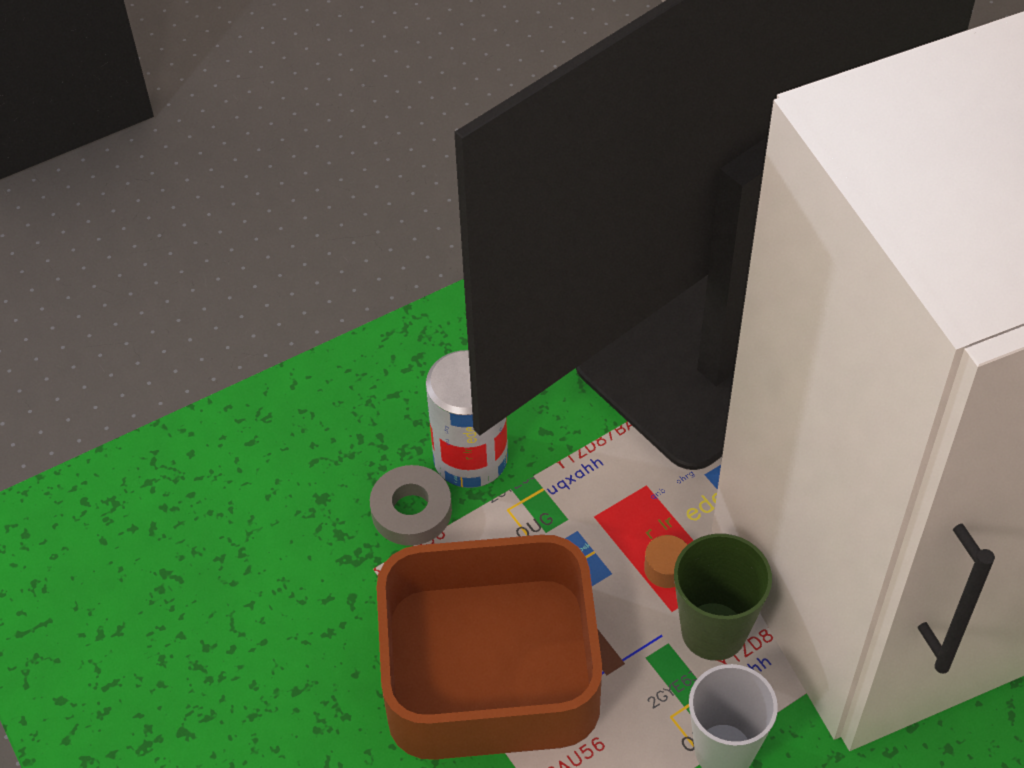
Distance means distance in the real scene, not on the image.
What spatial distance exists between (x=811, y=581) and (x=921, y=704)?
14.9 cm

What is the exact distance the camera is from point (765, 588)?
1.39m

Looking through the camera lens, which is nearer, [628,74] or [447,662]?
[628,74]

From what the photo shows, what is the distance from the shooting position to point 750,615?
54.21 inches

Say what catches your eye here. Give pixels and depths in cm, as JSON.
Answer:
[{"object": "cylinder", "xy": [662, 559], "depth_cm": 148.1}, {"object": "bin", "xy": [488, 646], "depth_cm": 146.0}]

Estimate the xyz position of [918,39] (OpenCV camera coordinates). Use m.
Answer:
(0.342, -0.290, 1.486)

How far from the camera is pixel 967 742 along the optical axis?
1.41m

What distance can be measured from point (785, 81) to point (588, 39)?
1410mm

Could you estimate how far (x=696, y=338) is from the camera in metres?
1.63

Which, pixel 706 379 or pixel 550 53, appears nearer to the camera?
pixel 706 379

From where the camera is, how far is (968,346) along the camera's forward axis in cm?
98.8

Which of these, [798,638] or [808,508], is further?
[798,638]

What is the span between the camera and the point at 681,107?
129.4 cm

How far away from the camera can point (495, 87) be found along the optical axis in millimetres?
2693

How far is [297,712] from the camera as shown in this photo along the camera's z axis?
143.2 centimetres

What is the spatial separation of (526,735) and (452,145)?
1.40 metres

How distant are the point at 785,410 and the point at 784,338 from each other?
0.07 meters

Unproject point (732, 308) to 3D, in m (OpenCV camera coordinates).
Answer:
(0.189, -0.065, 1.515)
